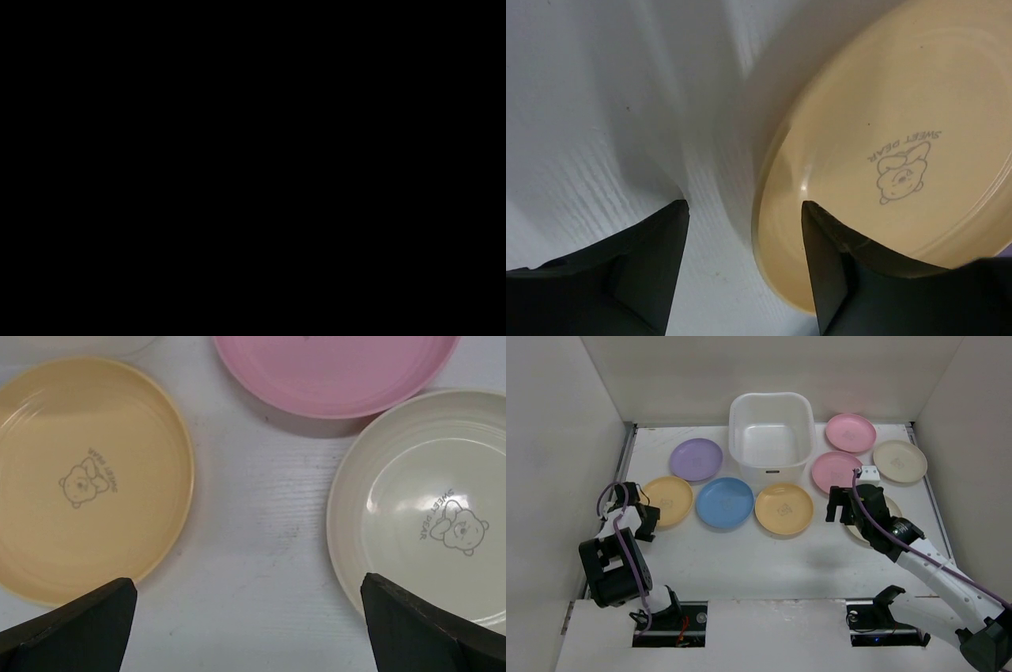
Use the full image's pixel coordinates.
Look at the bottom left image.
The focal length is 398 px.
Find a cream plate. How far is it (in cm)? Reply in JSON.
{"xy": [460, 515], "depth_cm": 30.0}
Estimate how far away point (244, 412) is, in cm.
32.4
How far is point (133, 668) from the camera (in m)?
0.311
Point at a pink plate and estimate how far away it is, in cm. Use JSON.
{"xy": [339, 340], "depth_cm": 32.3}
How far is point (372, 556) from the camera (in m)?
0.303
